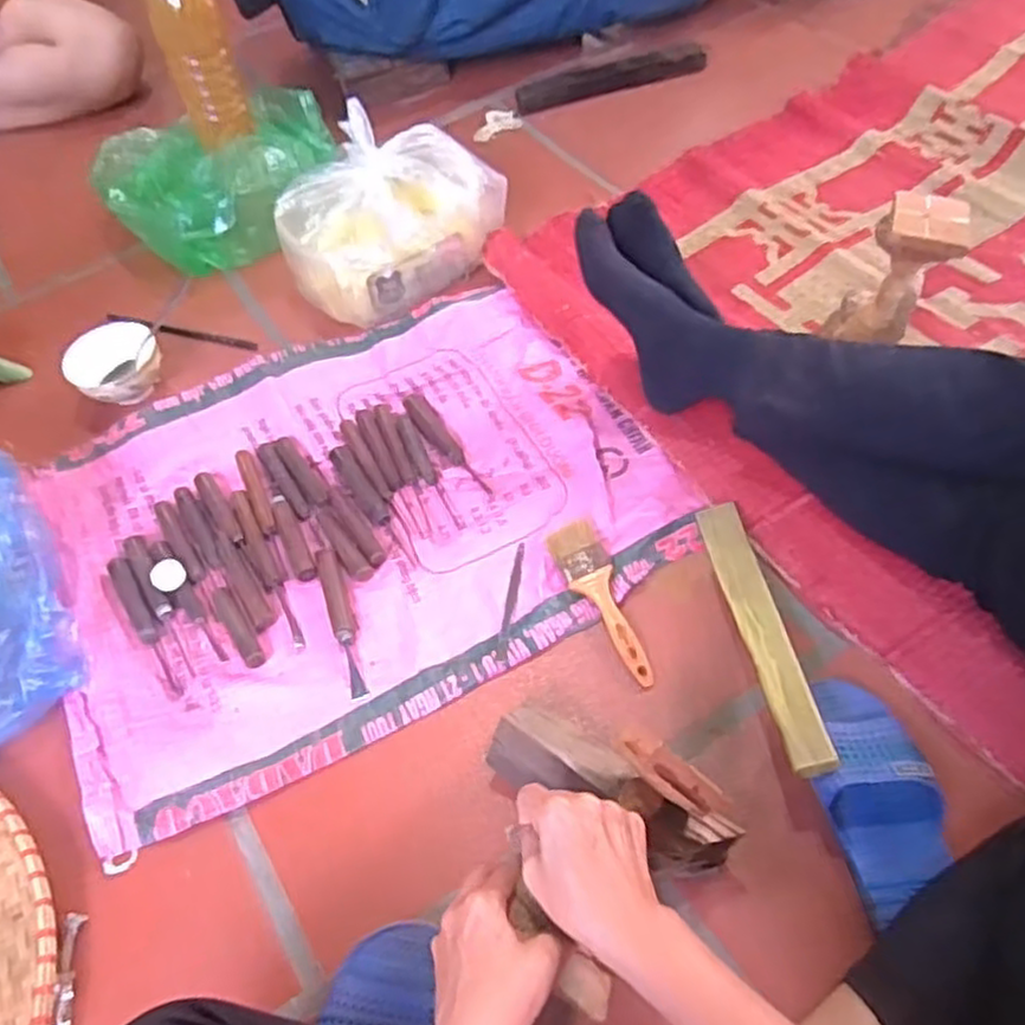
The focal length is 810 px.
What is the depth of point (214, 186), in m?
1.065
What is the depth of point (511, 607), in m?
0.781
